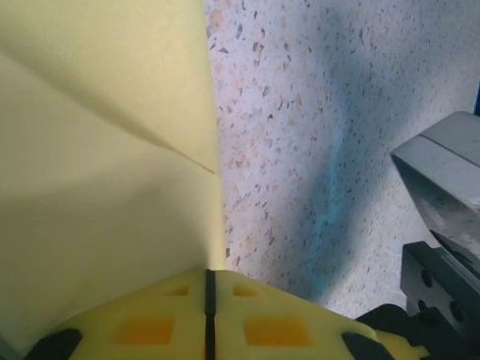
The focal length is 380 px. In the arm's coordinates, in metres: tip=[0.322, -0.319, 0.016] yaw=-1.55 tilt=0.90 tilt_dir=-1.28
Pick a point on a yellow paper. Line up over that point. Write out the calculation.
Yellow paper: pixel (55, 184)
Going straight down, the gripper lands at: (196, 282)
Offset right in the image ≈ -0.034 m
Offset up in the image ≈ 0.036 m
Image right, in the arm's axes = (cos(yaw), sin(yaw)) = (cos(-1.55), sin(-1.55)) = (0.021, -1.000)
Image up, in the arm's axes = (-sin(yaw), cos(yaw)) = (1.000, 0.021)
Move = offset right × image right + offset up × image up = -0.034 × (0.021, -1.000) + 0.036 × (1.000, 0.021) = (0.035, 0.035) m
New position = tip + move = (0.322, -0.319) + (0.035, 0.035) = (0.357, -0.284) m
Distance to move = √(0.035² + 0.035²) = 0.049 m
Lined up before moving (within 0.02 m)? 0.049 ≥ 0.02, so no
